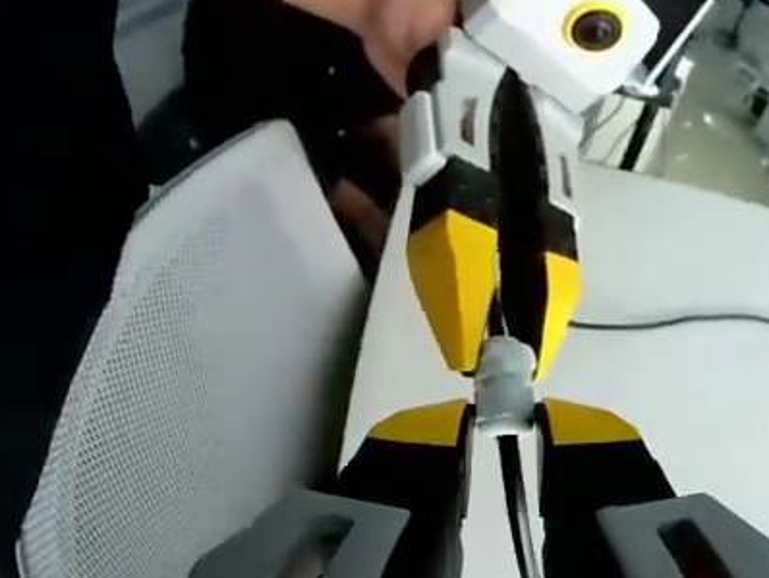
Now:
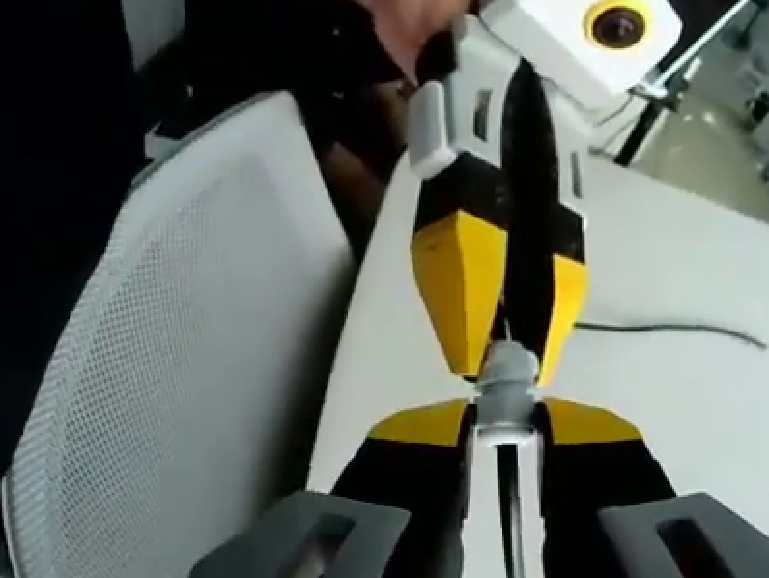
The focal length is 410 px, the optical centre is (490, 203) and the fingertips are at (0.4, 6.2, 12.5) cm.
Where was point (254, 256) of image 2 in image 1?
[264, 281]
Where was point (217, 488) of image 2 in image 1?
[241, 510]
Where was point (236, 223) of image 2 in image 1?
[244, 249]
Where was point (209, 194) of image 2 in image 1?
[215, 220]
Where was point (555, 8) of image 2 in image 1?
[535, 15]
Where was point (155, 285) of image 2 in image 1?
[167, 308]
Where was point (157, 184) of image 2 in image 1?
[162, 213]
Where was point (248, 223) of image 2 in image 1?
[255, 249]
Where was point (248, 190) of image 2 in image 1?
[253, 216]
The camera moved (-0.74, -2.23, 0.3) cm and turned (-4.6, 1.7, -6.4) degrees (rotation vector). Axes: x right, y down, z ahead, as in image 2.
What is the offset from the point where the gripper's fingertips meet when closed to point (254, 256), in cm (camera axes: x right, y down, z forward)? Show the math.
In image 1: (264, 281)
Lens distortion: large, but it has little effect on this depth
With the camera's turn undone = (264, 281) rotated by (4.6, -1.7, 6.4) degrees = (245, 222)
Disparity in y = 222 - 256 = -34 px
Pixels from centre = 222 - 203 = 19 px
Depth = (focal length * move down - pixels from centre * move ahead) / disparity = (410 * (-2.23) - 19 * 0.3) / (-34) = (-914.3 - 5.7) / (-34) = -920 / (-34) = 27.1 cm
Right of the camera ~ -17.8 cm
Down from the camera ~ 3.9 cm
Offset = (right, down, depth) - fingertips = (-17.8, 3.9, 27.1) - (0.4, 6.2, 12.5) = (-18.2, -2.3, 14.6) cm
Would the fingertips close on that exact spot? no
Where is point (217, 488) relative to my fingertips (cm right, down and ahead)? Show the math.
In image 1: (241, 510)
Lens distortion: too large to triangulate
Estimated depth ~ 17.6 cm
Right of the camera ~ -18.1 cm
Down from the camera ~ 18.9 cm
Offset = (right, down, depth) - fingertips = (-18.1, 18.9, 17.6) - (0.4, 6.2, 12.5) = (-18.5, 12.7, 5.1) cm
Would the fingertips close on that exact spot? no
